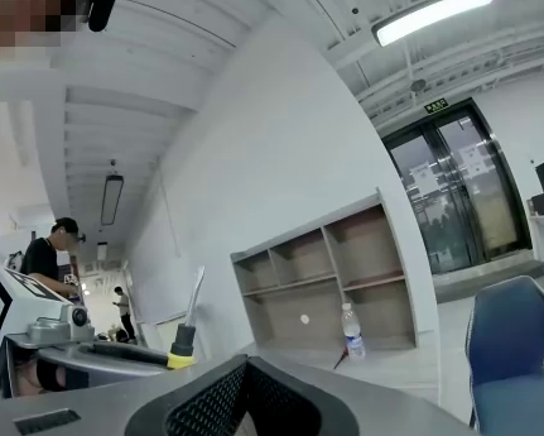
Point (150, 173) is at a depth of 2.32 metres.
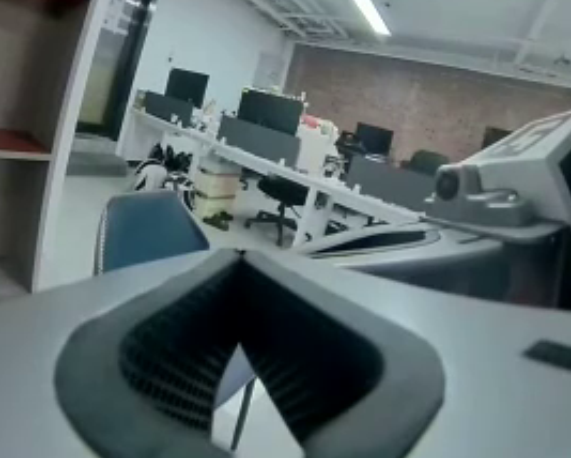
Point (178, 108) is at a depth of 2.92 metres.
